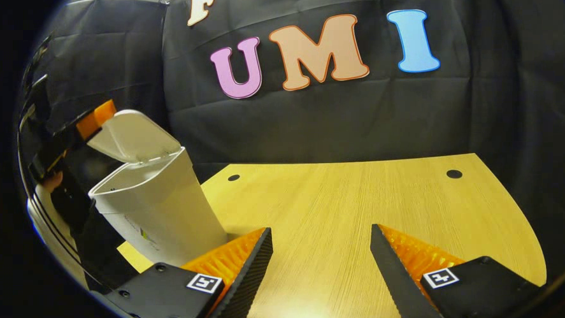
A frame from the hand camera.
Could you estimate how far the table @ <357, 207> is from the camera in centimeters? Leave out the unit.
47.7

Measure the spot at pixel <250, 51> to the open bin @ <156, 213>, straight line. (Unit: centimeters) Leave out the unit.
82.3

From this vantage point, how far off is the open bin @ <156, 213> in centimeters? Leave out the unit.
28.0

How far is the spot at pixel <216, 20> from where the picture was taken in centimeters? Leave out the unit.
83.2

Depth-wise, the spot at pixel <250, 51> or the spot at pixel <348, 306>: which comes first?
spot at pixel <348, 306>

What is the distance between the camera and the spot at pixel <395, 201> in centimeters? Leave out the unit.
45.3

